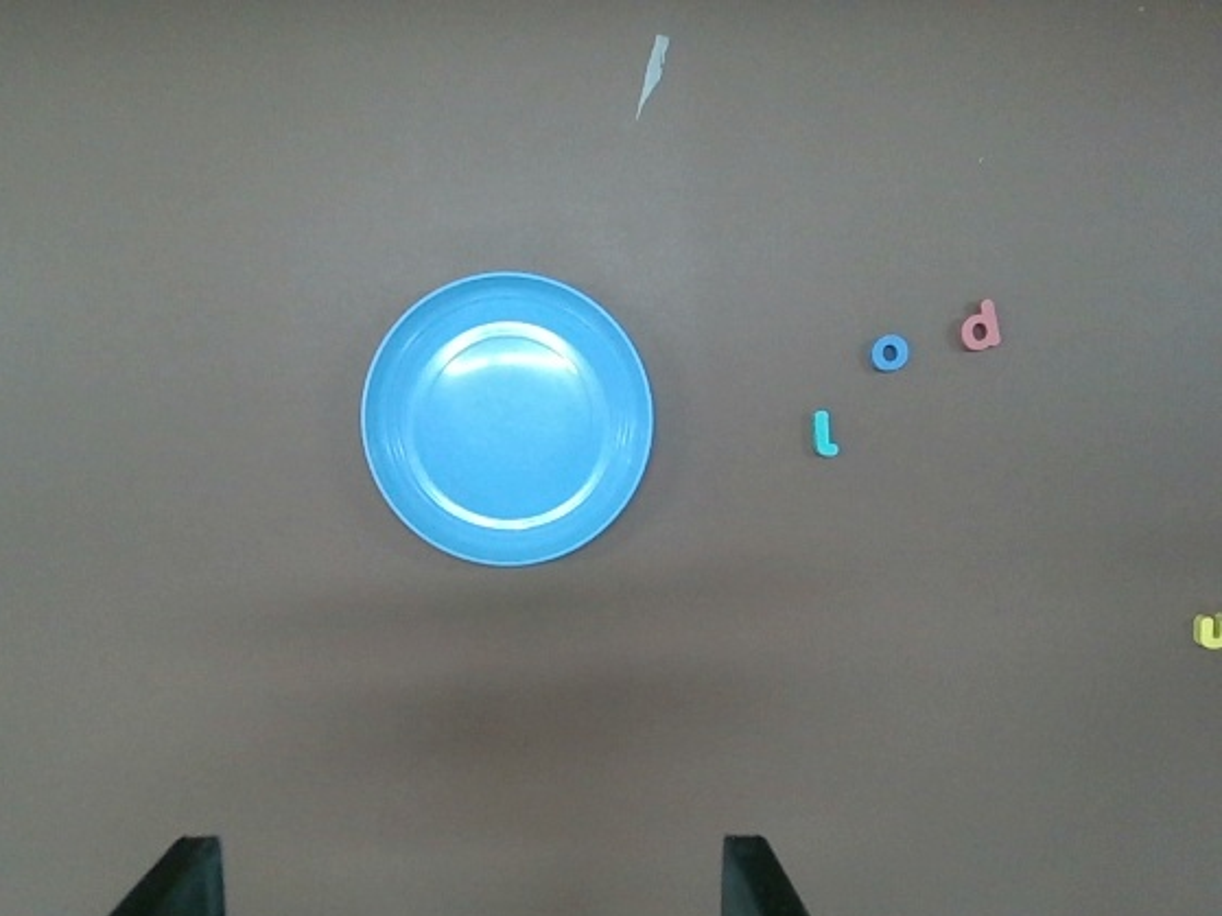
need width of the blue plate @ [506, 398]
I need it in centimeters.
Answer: 19.7
